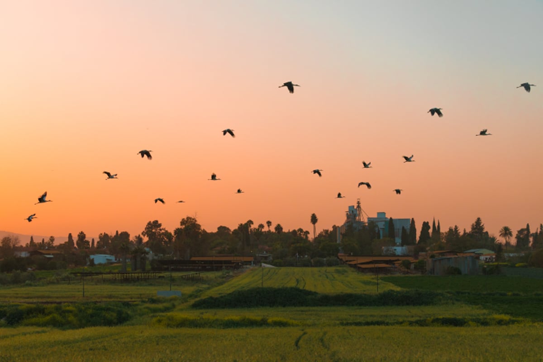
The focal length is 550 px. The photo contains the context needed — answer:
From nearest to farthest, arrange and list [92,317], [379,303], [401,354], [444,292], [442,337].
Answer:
[401,354], [442,337], [92,317], [379,303], [444,292]

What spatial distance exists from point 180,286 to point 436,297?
1443 inches

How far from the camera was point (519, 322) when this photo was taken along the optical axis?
42188 millimetres

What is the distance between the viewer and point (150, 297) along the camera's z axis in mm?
60344

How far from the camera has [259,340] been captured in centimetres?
3400

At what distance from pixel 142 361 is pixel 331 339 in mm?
12336

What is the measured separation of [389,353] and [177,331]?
15.7m

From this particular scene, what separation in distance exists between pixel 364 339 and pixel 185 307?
78.8 feet

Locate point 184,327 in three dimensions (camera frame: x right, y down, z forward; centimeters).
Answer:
(-640, 1078, 4031)

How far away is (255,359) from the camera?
28172 mm

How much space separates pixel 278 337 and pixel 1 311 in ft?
73.3

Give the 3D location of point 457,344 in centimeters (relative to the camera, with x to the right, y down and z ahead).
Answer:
(1108, 973, 3266)

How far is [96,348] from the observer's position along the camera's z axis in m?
31.4

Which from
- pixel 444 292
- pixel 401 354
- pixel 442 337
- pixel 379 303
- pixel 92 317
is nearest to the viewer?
pixel 401 354

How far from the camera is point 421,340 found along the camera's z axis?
34.2 meters

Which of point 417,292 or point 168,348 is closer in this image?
point 168,348

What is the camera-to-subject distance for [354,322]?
4219cm

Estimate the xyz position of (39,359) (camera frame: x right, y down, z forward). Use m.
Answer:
(-12.07, 9.25, 28.52)

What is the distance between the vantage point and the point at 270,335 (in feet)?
119

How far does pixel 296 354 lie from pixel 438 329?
14.0 meters

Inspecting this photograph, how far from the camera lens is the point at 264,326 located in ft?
135

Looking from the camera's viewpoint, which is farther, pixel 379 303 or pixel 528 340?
pixel 379 303

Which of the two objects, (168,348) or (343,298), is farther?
(343,298)
